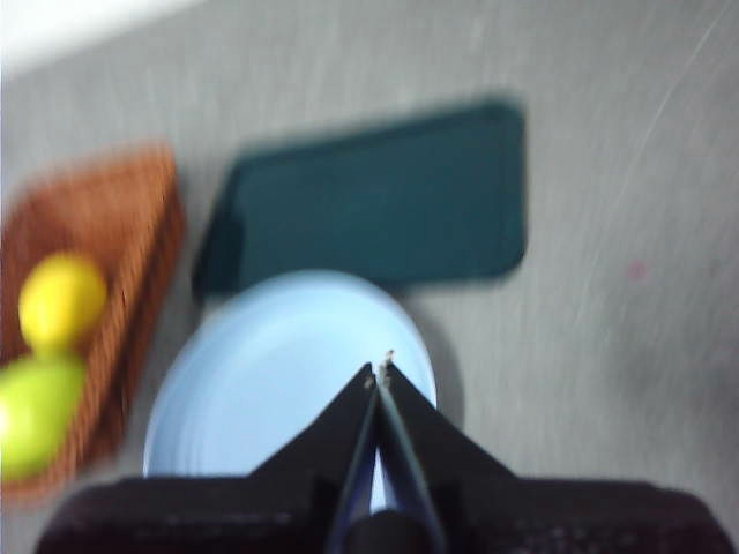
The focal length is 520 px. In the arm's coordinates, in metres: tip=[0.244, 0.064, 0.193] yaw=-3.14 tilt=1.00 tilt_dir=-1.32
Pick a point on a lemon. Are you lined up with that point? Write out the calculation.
Lemon: at (64, 300)
Where the gripper would land if it went straight down: (505, 520)
Error right in the image: about -0.293 m
Error up in the image: about 0.152 m
Image right, in the arm's axes = (cos(yaw), sin(yaw)) = (cos(-3.14), sin(-3.14)) = (-1.000, -0.002)
Image up, in the arm's axes = (-sin(yaw), cos(yaw)) = (0.002, -1.000)
Move = error right * image right + error up * image up = -0.293 * (-1.000, -0.002) + 0.152 * (0.002, -1.000) = (0.293, -0.151) m
New position = tip + move = (0.244, 0.064) + (0.293, -0.151) = (0.537, -0.087) m
Distance to move = sqrt(0.293^2 + (-0.151)^2) = 0.330 m
Lined up (within 0.02 m)? 0.330 >= 0.02, so no
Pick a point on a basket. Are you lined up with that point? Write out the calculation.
Basket: at (117, 196)
Where the gripper would land if it went straight down: (505, 520)
Error right in the image: about -0.312 m
Error up in the image: about 0.280 m
Image right, in the arm's axes = (cos(yaw), sin(yaw)) = (cos(-3.14), sin(-3.14)) = (-1.000, -0.002)
Image up, in the arm's axes = (-sin(yaw), cos(yaw)) = (0.002, -1.000)
Move = error right * image right + error up * image up = -0.312 * (-1.000, -0.002) + 0.280 * (0.002, -1.000) = (0.313, -0.279) m
New position = tip + move = (0.244, 0.064) + (0.313, -0.279) = (0.557, -0.215) m
Distance to move = sqrt(0.313^2 + (-0.279)^2) = 0.419 m
Lined up (within 0.02 m)? 0.419 >= 0.02, so no
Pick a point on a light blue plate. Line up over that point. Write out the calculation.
Light blue plate: at (278, 369)
Where the gripper would land if it went straight down: (505, 520)
Error right in the image: about -0.142 m
Error up in the image: about 0.100 m
Image right, in the arm's axes = (cos(yaw), sin(yaw)) = (cos(-3.14), sin(-3.14)) = (-1.000, -0.002)
Image up, in the arm's axes = (-sin(yaw), cos(yaw)) = (0.002, -1.000)
Move = error right * image right + error up * image up = -0.142 * (-1.000, -0.002) + 0.100 * (0.002, -1.000) = (0.142, -0.100) m
New position = tip + move = (0.244, 0.064) + (0.142, -0.100) = (0.386, -0.036) m
Distance to move = sqrt(0.142^2 + (-0.100)^2) = 0.174 m
Already lined up (within 0.02 m)? 0.174 >= 0.02, so no
